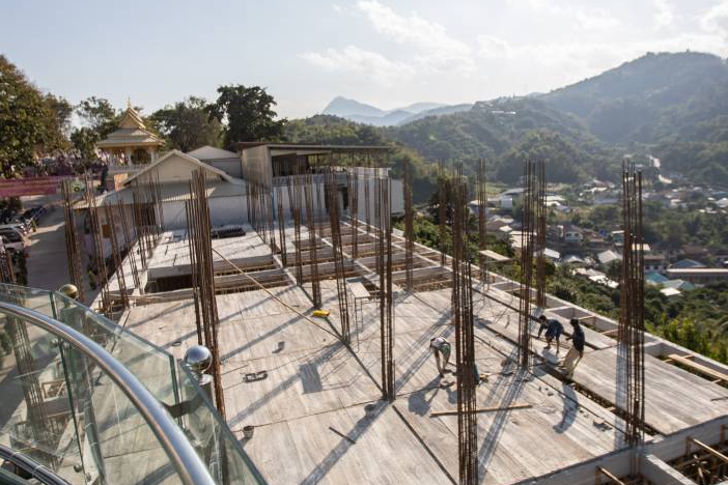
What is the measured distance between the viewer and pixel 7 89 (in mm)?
29365

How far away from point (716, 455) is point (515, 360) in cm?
299

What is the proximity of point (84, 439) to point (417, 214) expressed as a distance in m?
33.6

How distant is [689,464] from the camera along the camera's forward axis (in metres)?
6.29

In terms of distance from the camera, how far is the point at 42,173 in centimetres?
3317

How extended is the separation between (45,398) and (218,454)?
7.25 ft

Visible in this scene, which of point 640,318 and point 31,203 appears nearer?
point 640,318

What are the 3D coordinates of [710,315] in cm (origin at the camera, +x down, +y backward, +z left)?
(425, -2804, -2029)

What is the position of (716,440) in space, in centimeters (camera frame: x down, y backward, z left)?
(262, -638, -466)

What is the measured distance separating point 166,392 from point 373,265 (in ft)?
36.4

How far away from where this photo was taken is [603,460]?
5.70m

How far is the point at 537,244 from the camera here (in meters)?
10.4

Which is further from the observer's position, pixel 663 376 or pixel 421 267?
pixel 421 267

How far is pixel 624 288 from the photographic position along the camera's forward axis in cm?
678

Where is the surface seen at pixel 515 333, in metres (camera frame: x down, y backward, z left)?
(1.70, -9.22, -2.88)

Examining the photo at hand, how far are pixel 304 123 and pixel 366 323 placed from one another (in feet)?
229

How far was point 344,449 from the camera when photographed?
608 cm

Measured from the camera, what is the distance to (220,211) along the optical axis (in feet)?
69.1

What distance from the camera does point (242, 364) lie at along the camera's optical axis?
27.4 ft

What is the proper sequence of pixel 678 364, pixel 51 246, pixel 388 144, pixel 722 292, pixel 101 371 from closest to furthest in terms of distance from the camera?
pixel 101 371
pixel 678 364
pixel 51 246
pixel 722 292
pixel 388 144

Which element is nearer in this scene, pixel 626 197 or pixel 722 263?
pixel 626 197

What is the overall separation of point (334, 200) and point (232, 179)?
12978 millimetres

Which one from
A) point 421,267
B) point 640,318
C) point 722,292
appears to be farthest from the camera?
point 722,292
